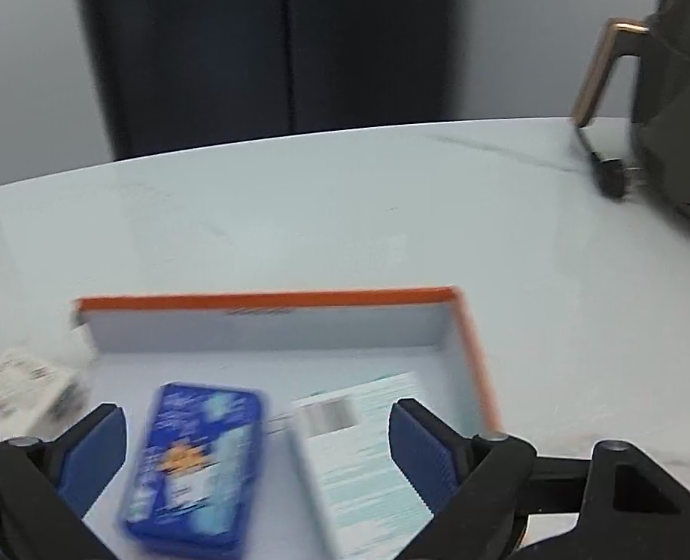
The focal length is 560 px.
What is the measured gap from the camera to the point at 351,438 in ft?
0.875

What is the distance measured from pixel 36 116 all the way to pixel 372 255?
1.060 m

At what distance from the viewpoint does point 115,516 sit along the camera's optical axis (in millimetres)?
258

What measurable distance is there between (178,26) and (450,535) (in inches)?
49.29

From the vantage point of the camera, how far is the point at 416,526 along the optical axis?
0.769 feet

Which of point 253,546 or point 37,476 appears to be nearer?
point 37,476

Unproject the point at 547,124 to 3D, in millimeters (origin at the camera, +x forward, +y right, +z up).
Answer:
(592, 233, 173)

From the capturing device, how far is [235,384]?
326mm

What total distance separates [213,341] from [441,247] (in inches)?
7.51

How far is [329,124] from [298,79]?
0.155 m

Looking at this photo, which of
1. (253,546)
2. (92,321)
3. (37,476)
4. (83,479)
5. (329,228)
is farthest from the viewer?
(329,228)

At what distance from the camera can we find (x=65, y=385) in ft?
0.953

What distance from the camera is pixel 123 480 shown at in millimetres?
275

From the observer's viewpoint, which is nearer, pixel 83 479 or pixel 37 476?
pixel 37 476

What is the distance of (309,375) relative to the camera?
0.333 metres

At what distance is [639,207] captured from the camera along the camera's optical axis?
48.3cm

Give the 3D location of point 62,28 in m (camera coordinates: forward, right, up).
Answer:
(1.006, -0.585, 0.545)

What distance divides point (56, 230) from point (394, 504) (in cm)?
36.4

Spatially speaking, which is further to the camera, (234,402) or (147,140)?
(147,140)

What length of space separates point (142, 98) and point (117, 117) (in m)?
0.090

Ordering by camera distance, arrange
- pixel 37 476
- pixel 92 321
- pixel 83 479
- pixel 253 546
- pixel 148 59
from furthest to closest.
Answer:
pixel 148 59, pixel 92 321, pixel 253 546, pixel 83 479, pixel 37 476

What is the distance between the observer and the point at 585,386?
1.098 feet

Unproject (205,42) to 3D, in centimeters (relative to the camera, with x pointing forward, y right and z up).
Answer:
(114.9, -29.8, 53.2)
